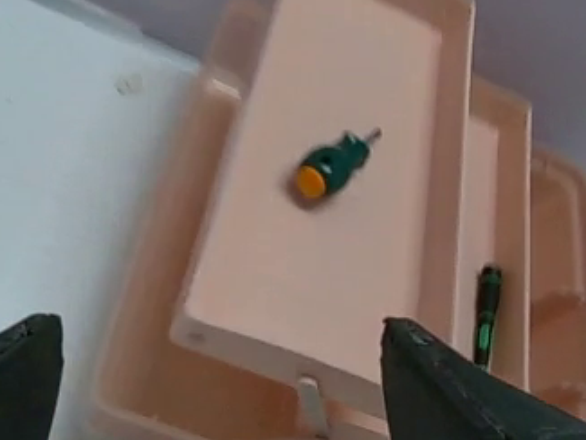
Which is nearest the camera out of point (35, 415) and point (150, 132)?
point (35, 415)

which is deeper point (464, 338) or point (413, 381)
point (464, 338)

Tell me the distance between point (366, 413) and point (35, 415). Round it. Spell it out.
thirteen inches

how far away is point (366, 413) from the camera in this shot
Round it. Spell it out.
seventeen inches

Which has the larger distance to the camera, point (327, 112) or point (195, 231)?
point (195, 231)

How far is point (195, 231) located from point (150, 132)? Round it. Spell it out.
four inches

